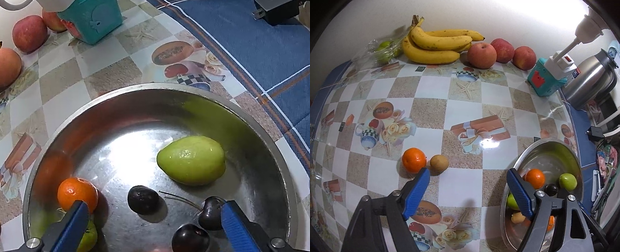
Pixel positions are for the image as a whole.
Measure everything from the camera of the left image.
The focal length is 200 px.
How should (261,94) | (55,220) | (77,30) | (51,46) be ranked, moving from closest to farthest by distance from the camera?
(55,220) → (261,94) → (77,30) → (51,46)

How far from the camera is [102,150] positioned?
7.53 inches

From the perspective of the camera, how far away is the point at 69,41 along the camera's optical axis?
29.6cm

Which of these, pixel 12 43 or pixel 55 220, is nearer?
pixel 55 220

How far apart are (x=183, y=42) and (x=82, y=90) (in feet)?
0.469

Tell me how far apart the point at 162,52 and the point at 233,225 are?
21.2 centimetres

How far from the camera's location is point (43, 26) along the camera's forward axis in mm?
301

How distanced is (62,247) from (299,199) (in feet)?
0.621

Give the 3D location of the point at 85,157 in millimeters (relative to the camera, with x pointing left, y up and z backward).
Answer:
(71, -31, -188)

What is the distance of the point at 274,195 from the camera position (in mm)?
126

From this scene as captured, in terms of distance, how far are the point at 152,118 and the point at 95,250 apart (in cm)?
13.8

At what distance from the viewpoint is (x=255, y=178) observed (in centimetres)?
14.6

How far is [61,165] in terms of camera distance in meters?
0.178

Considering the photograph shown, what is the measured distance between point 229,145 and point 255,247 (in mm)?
112

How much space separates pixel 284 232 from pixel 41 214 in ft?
0.699

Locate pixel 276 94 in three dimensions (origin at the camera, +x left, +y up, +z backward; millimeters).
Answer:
(-135, 39, -188)

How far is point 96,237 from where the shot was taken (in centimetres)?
14.4

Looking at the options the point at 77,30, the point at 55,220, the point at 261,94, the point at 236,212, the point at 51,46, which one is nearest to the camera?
the point at 236,212

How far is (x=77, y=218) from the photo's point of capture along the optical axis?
0.086 m

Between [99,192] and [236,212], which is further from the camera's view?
[99,192]

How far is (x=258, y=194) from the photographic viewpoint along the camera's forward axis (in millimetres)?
141

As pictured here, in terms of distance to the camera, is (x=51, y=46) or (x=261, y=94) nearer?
(x=261, y=94)

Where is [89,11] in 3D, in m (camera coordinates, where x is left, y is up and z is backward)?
(0.087, 0.160, -0.226)
